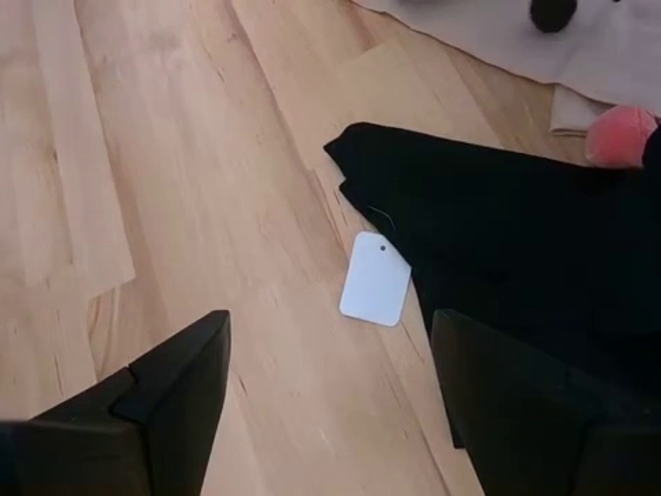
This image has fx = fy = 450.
- Would moving the gripper 6 centimetres in its pointing direction leave it still before the small white tag at (378, 276)?
- yes
- fingertips to the black cloth at (580, 255), forward component along the approach axis only? Roughly is fine.
- Projected onto the approach axis, the distance from the fingertips to the black cloth at (580, 255) comes to 12 centimetres.
- gripper has to go right for the black cloth at (580, 255)?
- yes
- The small white tag at (378, 276) left of the gripper?
- no
